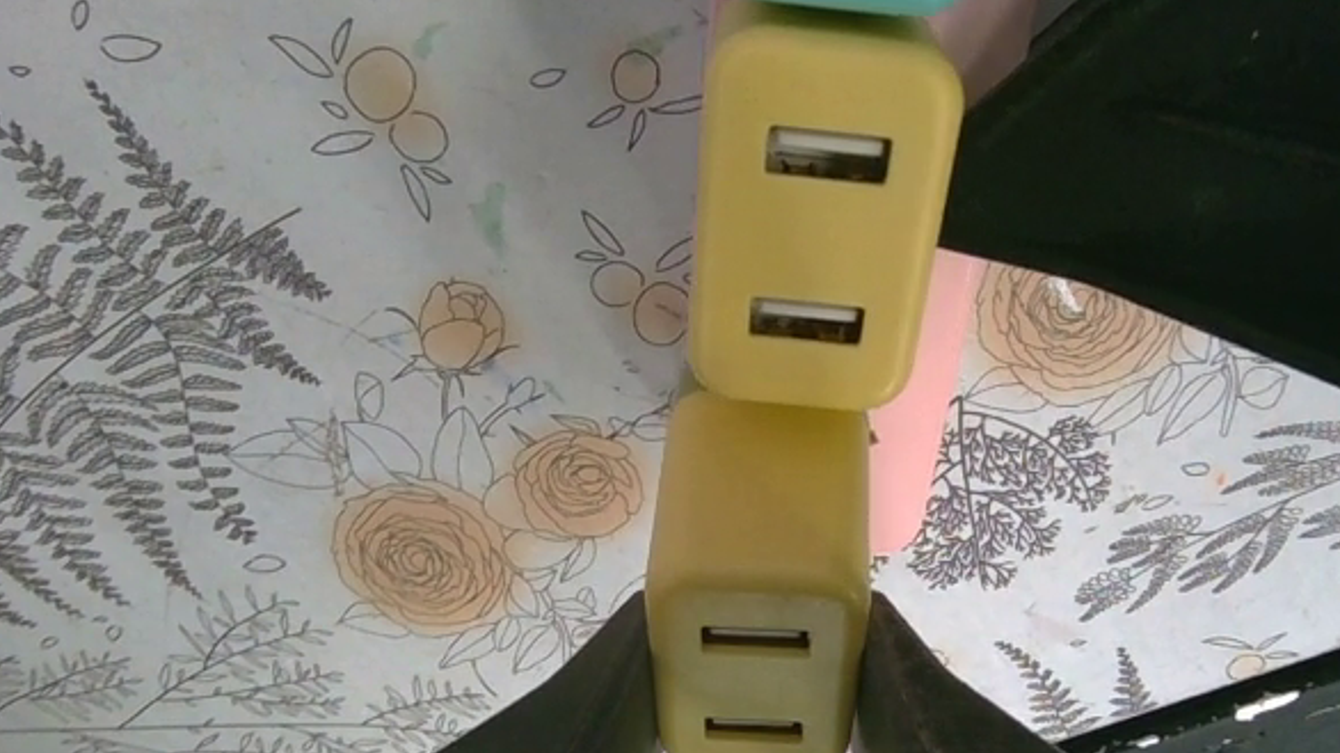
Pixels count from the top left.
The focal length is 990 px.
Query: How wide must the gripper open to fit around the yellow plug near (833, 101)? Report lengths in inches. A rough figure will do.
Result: 1 inch
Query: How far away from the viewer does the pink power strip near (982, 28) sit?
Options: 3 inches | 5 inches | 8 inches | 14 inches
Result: 5 inches
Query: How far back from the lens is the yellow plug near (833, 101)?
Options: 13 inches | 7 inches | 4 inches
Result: 4 inches
